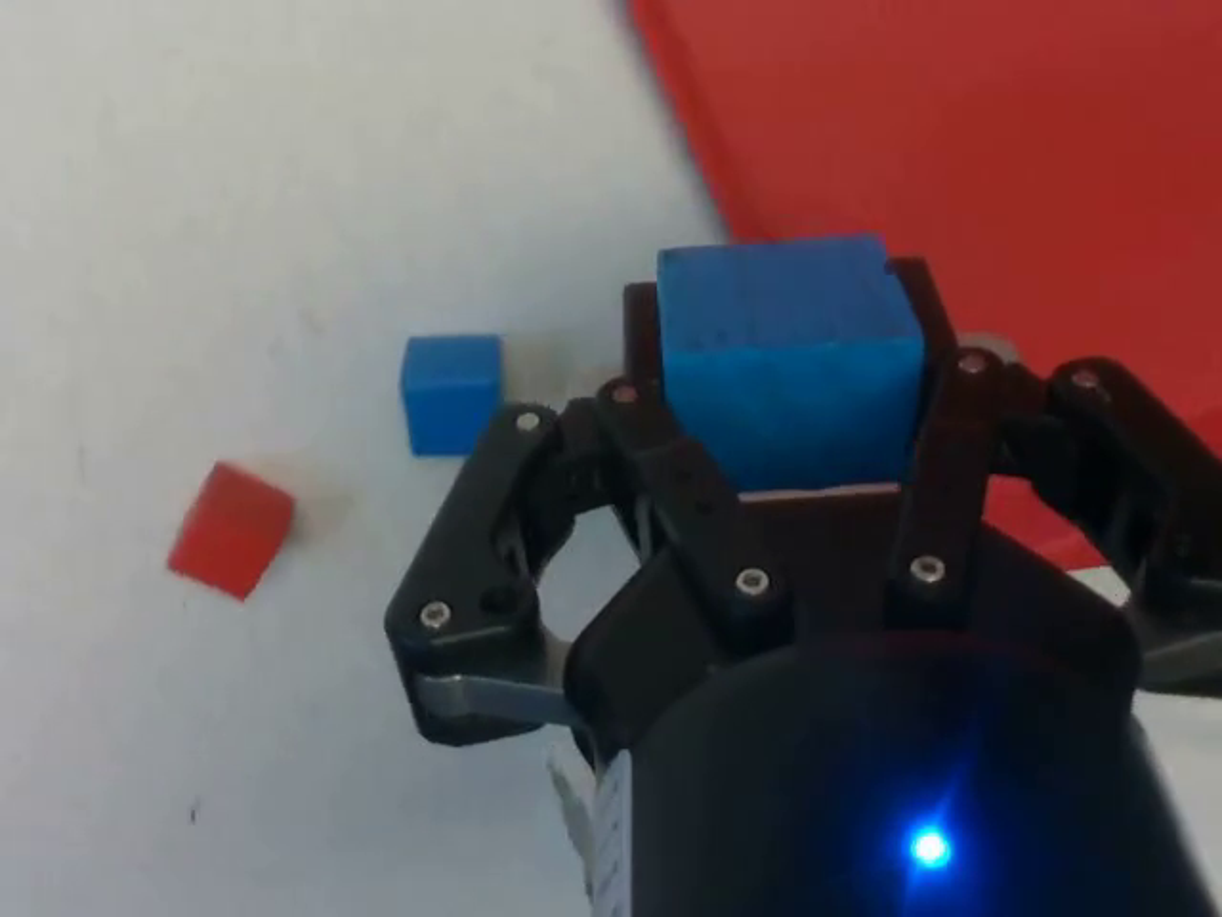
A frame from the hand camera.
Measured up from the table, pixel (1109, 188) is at 0.000 metres.
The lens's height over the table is 0.343 metres.
